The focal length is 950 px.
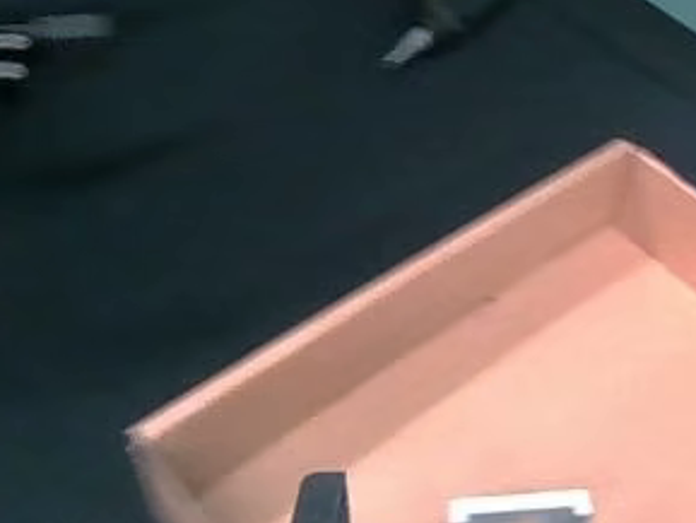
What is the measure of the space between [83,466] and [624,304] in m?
0.189

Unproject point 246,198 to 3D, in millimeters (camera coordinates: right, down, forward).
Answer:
(-38, -25, 376)

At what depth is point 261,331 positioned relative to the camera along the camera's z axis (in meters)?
0.335

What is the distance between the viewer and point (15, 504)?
293 mm

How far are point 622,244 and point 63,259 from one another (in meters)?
0.207

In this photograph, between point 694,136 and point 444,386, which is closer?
point 444,386

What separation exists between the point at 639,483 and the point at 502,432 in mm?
45

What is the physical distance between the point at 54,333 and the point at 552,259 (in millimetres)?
177

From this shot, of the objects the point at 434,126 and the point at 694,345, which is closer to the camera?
the point at 694,345

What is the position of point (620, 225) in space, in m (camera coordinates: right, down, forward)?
(0.107, -0.014, 0.364)

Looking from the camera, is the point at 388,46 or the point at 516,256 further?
the point at 388,46

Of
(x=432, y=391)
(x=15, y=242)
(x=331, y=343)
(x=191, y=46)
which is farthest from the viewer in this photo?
(x=191, y=46)

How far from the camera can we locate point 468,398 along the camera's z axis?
31.5cm

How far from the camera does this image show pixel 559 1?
1.555ft

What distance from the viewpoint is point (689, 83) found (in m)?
0.432

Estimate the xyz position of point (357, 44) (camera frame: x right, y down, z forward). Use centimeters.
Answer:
(0.5, -10.3, 44.5)

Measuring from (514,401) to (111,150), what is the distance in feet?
0.628

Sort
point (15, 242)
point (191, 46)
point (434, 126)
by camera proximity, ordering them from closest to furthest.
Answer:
point (15, 242) → point (434, 126) → point (191, 46)

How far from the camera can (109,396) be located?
0.317 meters

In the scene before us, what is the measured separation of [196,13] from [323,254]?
16.4cm

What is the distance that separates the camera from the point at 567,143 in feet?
1.319

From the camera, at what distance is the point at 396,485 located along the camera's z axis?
11.60 inches

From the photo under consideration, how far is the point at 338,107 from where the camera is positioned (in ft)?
1.359
